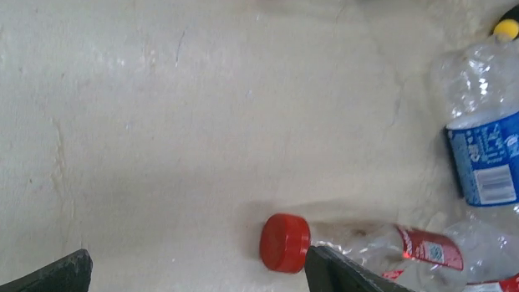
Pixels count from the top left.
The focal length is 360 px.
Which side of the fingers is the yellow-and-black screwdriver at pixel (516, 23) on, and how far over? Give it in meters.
right 0.302
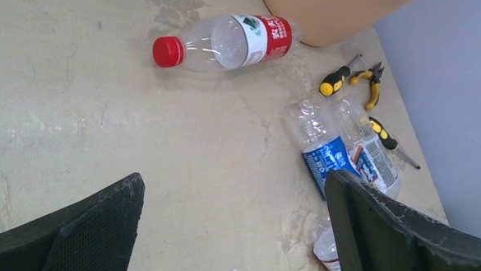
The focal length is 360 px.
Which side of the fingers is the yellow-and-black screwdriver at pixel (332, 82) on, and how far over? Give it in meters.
right 0.126
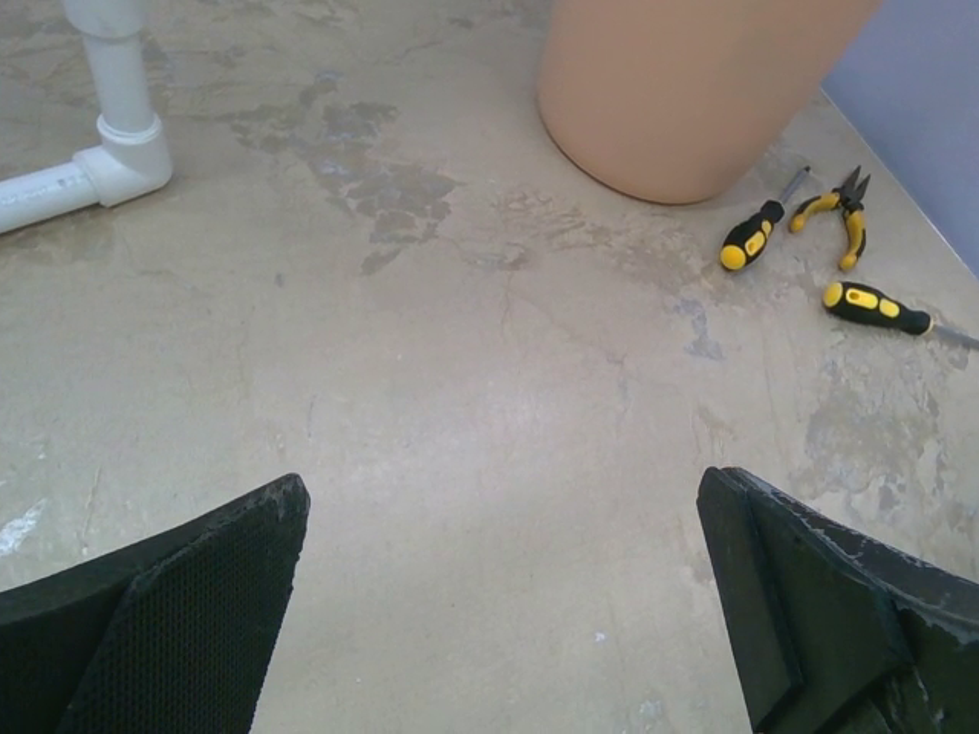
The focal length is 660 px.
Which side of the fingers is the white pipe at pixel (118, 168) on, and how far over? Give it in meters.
left 0.251
